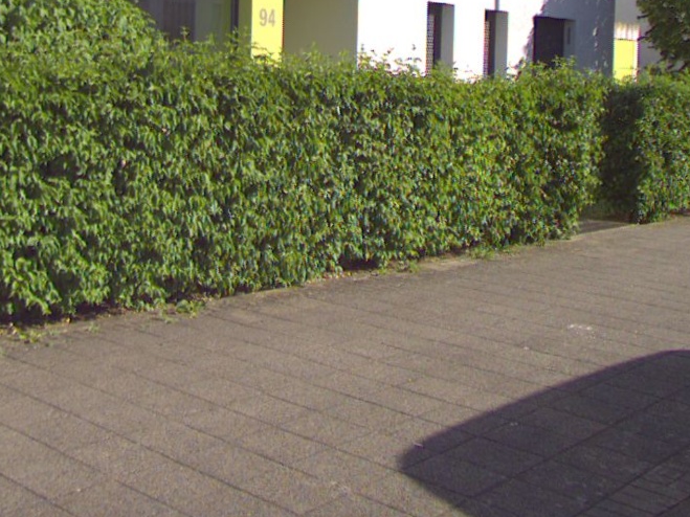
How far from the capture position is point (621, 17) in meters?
22.8

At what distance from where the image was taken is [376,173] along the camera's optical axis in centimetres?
778

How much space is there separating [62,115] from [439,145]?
3.59 m

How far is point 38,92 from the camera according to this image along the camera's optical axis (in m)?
5.33

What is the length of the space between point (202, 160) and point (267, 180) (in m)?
0.62

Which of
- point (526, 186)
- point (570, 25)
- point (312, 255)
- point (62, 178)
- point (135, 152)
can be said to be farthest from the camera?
point (570, 25)

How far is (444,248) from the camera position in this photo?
909cm

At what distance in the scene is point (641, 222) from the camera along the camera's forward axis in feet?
37.3

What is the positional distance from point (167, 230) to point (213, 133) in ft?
2.14

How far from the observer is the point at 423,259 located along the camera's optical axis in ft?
28.4

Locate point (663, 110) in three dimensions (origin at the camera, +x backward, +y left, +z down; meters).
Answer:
(-11.74, -3.29, -1.55)

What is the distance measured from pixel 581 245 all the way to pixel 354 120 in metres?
2.95

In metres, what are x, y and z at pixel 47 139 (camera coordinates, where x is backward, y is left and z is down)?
(-5.44, 1.59, -0.60)

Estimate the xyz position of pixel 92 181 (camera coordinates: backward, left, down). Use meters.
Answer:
(-5.71, 1.41, -0.40)

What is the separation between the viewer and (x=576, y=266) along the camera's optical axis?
857 cm

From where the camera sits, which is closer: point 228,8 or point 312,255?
point 312,255

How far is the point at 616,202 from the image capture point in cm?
1217

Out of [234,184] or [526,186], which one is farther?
[526,186]

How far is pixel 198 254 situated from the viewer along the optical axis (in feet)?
21.6

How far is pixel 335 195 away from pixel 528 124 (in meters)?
2.61

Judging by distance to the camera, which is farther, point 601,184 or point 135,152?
point 601,184

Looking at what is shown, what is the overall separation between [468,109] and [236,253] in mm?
2736

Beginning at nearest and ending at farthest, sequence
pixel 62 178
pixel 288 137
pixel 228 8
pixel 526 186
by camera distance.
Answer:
pixel 62 178 → pixel 288 137 → pixel 526 186 → pixel 228 8
